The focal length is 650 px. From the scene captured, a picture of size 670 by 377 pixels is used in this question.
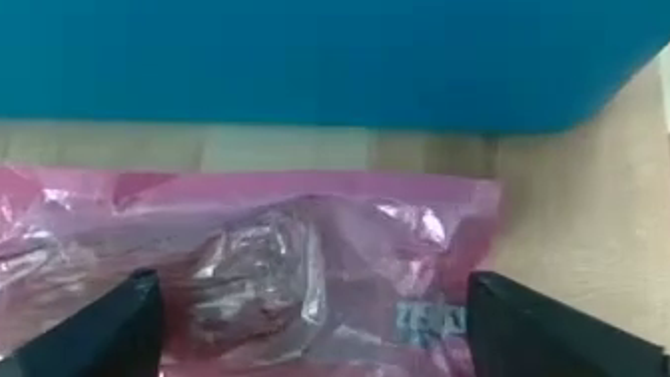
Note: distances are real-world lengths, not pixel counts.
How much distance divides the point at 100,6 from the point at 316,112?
45 millimetres

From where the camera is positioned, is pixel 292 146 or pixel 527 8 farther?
pixel 292 146

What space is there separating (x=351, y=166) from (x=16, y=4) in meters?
0.064

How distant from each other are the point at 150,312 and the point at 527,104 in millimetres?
74

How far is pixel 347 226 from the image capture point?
10.6cm

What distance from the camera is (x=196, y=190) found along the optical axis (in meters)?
0.108

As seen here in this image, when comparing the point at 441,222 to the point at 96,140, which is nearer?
the point at 441,222

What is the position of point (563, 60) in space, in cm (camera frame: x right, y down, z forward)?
(3.6, -2.0, 10.7)

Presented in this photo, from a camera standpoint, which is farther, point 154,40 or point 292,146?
point 292,146

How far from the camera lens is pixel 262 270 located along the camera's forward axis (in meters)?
0.104

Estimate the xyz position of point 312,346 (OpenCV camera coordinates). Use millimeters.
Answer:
(-4, 25, 103)

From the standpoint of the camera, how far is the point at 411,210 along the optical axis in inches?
4.22

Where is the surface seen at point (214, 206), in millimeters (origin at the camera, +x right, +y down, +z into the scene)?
(-20, 3, 106)

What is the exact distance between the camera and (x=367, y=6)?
0.311 ft

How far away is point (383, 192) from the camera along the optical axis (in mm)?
108

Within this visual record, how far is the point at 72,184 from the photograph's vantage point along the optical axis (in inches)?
4.34

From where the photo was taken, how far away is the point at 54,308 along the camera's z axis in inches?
4.18

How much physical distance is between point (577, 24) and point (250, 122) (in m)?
0.061

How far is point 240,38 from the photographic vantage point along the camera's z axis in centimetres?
10.2
